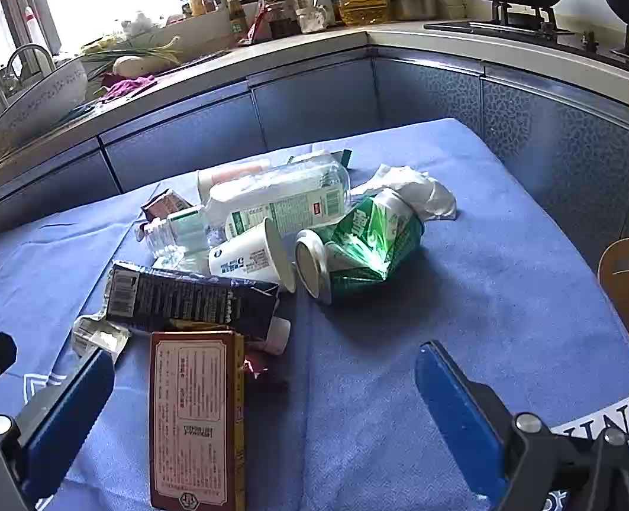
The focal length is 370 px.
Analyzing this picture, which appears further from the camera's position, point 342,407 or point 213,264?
point 213,264

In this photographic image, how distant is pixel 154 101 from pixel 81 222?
355 millimetres

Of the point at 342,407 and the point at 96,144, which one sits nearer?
the point at 342,407

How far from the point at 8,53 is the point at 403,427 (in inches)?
64.60

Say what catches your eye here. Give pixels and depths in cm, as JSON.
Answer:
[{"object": "crushed can", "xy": [363, 249], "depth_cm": 30.4}, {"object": "long box", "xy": [194, 303], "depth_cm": 23.9}, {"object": "trash", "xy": [259, 246], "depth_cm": 28.5}, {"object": "flat rectangular carton", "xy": [198, 427], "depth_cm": 19.3}]

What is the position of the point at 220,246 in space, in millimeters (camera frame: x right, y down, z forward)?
(-82, -8, 310)

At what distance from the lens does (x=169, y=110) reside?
74.4 cm

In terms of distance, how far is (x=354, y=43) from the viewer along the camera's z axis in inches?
34.26

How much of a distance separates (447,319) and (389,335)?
4.8cm

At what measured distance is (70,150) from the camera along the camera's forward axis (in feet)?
2.18

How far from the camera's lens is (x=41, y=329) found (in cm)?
33.6

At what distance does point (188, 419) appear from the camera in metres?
0.20

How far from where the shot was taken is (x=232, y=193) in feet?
1.08

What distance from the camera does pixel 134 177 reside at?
2.550ft

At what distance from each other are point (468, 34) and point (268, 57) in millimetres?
484

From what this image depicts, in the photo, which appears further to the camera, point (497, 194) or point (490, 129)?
point (490, 129)

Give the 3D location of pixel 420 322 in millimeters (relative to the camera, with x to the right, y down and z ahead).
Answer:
(85, 52, 277)

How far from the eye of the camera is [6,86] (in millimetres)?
795
